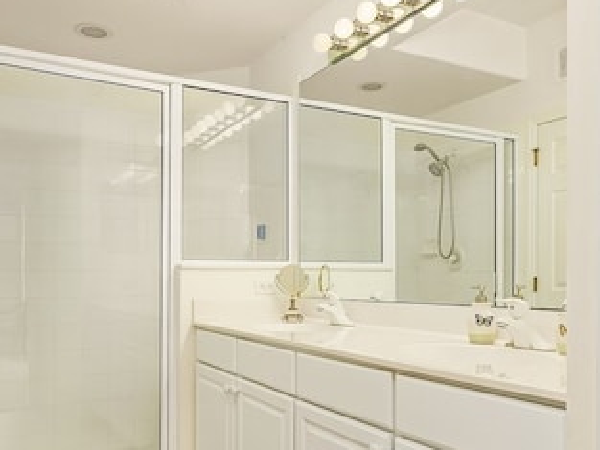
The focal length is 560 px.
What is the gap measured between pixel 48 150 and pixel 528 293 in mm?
1965

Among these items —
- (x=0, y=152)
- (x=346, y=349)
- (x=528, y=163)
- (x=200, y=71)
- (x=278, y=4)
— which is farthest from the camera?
(x=200, y=71)

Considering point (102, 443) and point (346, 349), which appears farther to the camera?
point (102, 443)

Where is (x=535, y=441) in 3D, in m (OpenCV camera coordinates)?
(0.40, 0.37, 0.93)

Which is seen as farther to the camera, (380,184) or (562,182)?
(380,184)

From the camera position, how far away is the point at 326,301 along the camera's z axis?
248cm

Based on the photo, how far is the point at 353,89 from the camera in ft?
8.16

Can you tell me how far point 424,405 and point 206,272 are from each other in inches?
59.9

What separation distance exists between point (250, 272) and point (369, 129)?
0.84 metres

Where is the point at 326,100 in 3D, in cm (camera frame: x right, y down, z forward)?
(12, -57, 267)

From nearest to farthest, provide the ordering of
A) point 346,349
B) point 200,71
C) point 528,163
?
point 346,349 → point 528,163 → point 200,71

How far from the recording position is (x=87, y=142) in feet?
8.08

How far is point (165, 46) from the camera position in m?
3.10

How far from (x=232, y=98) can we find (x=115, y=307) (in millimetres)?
1161

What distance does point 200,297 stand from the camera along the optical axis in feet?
8.11

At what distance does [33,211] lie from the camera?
2322 mm

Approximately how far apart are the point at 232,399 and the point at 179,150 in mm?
1191

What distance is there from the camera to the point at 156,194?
8.37 feet

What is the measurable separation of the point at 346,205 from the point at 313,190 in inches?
9.6

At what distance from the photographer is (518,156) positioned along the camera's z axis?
5.80 ft

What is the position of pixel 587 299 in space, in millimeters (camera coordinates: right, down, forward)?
(426, 114, 840)

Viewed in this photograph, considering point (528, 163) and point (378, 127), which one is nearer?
point (528, 163)

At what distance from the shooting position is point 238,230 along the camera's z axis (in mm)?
2744
